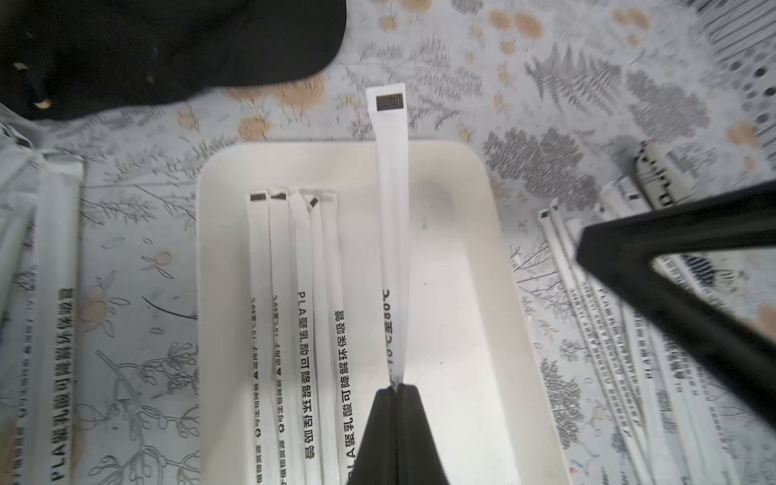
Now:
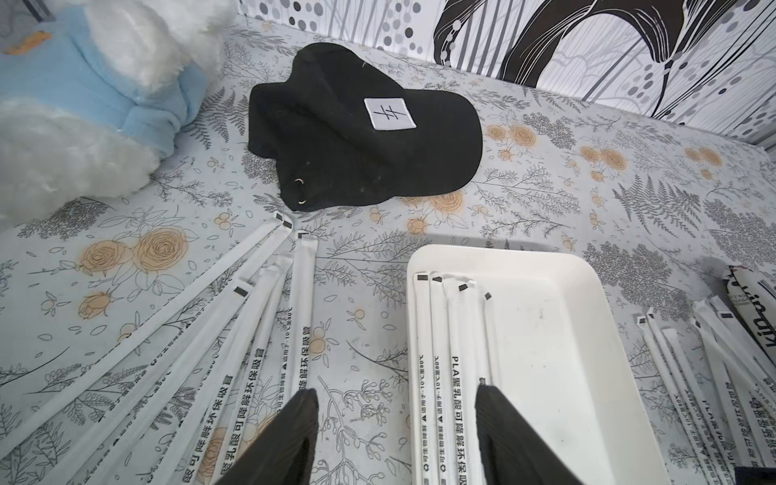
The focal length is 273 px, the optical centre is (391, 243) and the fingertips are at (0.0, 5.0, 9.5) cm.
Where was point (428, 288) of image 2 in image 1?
[266, 210]
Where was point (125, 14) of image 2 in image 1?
out of view
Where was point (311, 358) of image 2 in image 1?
[81, 330]
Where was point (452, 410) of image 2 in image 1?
[296, 358]
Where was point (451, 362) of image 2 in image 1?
[296, 300]
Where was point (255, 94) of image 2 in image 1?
out of view
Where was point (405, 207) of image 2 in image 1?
[236, 103]
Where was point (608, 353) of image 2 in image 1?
[494, 254]
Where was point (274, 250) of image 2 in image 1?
[4, 184]
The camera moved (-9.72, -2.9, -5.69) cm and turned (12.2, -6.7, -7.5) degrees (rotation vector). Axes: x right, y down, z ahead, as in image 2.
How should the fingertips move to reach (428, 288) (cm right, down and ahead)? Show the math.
In image 1: (266, 210)
Lens distortion: small
Without the rotation = (266, 210) rotated by (-12.2, 6.7, 7.5) degrees = (305, 255)
Shift in x = 305 - 428 = -123 px
Pixels from centre = 305 - 391 = -86 px
Depth = (focal length · move right - pixels from centre · move ahead) / shift = (273 · (-9.72) - (-86) · (-5.69)) / (-123) = (-2653.56 - 489.34) / (-123) = -3142.9 / (-123) = 25.6 cm
Right of the camera ≈ 3.5 cm
Down from the camera ≈ 3.9 cm
From the fingertips = (right, down, depth) - fingertips = (3.5, 3.9, 25.6) - (0.0, 5.0, 9.5) = (3.5, -1.1, 16.1) cm
If I closed now, would that point be between the fingertips? no
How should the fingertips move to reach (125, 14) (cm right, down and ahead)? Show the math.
In image 1: out of view, so can't triangulate
Estimated depth ≈ 17.1 cm
Right of the camera ≈ -16.7 cm
Down from the camera ≈ -13.5 cm
From the fingertips = (right, down, depth) - fingertips = (-16.7, -13.5, 17.1) - (0.0, 5.0, 9.5) = (-16.7, -18.5, 7.6) cm
If I closed now, would that point be between the fingertips? no
